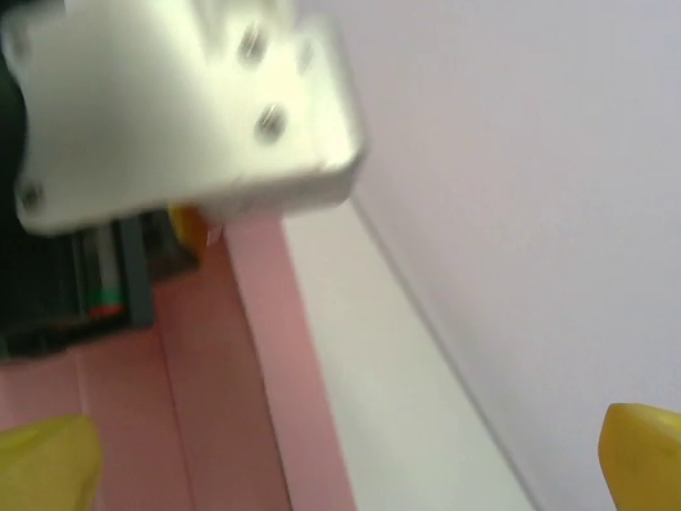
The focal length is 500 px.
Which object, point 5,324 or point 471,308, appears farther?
point 471,308

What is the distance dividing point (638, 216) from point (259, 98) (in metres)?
0.447

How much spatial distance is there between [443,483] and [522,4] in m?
0.456

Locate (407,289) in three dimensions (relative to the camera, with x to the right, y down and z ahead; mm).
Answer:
(78, 39, 588)

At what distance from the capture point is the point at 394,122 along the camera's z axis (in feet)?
1.816

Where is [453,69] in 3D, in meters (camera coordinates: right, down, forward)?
(0.116, -0.190, 0.507)

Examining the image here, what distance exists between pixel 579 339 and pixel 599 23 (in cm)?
29.4

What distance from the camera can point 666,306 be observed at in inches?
17.61

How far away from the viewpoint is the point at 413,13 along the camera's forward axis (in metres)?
0.515

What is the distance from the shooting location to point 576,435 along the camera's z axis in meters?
0.518

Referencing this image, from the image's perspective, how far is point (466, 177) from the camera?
0.525 m

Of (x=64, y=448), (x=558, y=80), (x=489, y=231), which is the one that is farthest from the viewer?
(x=489, y=231)

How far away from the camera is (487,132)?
503mm

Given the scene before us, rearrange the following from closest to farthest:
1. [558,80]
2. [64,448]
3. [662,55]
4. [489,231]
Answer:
[64,448], [662,55], [558,80], [489,231]

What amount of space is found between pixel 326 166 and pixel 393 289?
48.4 centimetres

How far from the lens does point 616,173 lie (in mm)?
448

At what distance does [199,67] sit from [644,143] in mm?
444

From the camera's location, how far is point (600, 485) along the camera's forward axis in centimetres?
51.5

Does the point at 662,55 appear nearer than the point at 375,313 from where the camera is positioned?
Yes

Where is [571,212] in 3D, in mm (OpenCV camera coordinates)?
(221, -41, 477)

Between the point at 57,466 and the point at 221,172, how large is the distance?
0.190 feet

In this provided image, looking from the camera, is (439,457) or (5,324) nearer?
(5,324)

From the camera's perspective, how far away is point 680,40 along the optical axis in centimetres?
39.8
